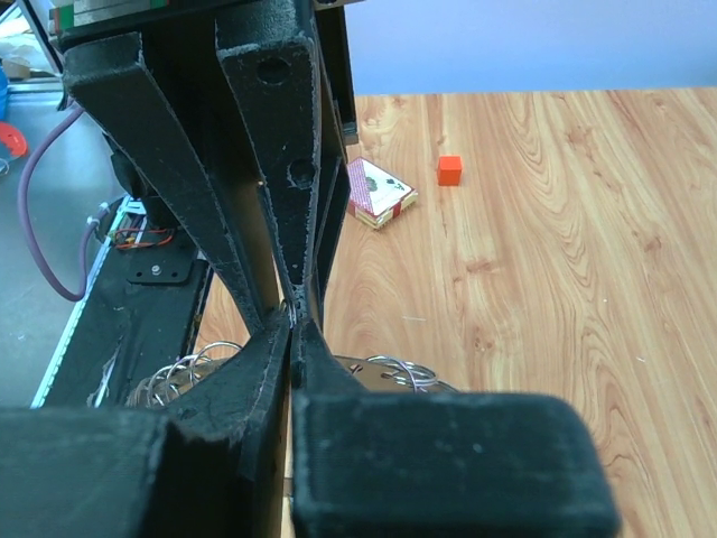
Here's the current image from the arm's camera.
Depth of the point at [117, 77] from the viewer? (Unit: cm) No need to be exact. Tell me briefly.
About 10 centimetres from the camera.

Would you say the point at [458, 113] sits under 40 centimetres away from the camera?
no

Next: the point at [263, 381] or the point at [664, 503], which is closer to the camera? Tell me briefly.
Closer: the point at [263, 381]

How far off is the point at [164, 71] from whoever took this picture? (Unit: cm) No need to be exact. Tell me briefly.
11 centimetres, roughly.

Report the depth value at the point at [76, 92]. (Unit: cm) No need to be exact. Tell me briefly.
I'd estimate 11 centimetres.

Report the depth value at the point at [300, 382]. (Unit: cm) No need to be exact. Tell me briefly.
Depth: 9 centimetres.

In the actual world, the point at [300, 382] is how far from the point at [117, 77]? (Unit: cm) No need to be exact. Tell me briefly.
roughly 8 centimetres

Estimate how far the point at [263, 381] lies from the point at [164, 71] in the physical scene. (Unit: cm) No need to be exact. Tell me briefly.
I'd say 8 centimetres.

